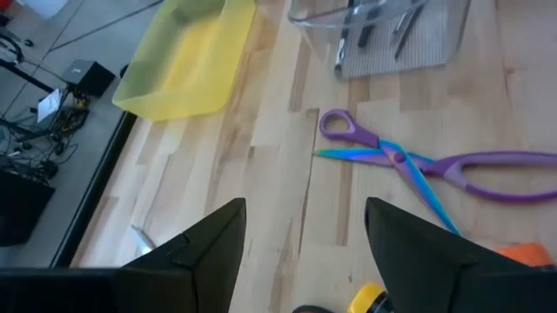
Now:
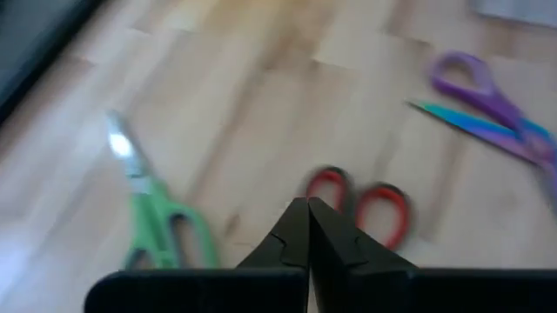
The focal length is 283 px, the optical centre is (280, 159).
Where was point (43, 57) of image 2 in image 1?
[87, 204]
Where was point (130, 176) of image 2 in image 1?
hidden
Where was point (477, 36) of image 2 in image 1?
[345, 93]
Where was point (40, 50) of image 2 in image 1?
[85, 200]
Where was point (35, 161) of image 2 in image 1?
hidden
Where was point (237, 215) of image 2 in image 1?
hidden
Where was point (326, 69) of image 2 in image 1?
[259, 149]
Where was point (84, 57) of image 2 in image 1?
[111, 195]
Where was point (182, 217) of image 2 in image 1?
hidden
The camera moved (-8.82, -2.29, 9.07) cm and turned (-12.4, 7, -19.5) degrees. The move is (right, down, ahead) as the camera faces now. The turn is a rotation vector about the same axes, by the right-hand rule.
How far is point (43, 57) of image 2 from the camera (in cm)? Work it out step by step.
Same point in image 1: (87, 204)
Lens distortion: small
Corrected for the turn = (87, 204) rotated by (12.4, -7, 19.5) degrees = (35, 64)
Parallax in x = 35 − 43 = -8 px, too small to triangulate
Depth by eye ≈ 30.0 cm
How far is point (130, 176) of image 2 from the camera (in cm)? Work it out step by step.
Same point in image 1: hidden, so can't triangulate
Depth by eye ≈ 23.4 cm
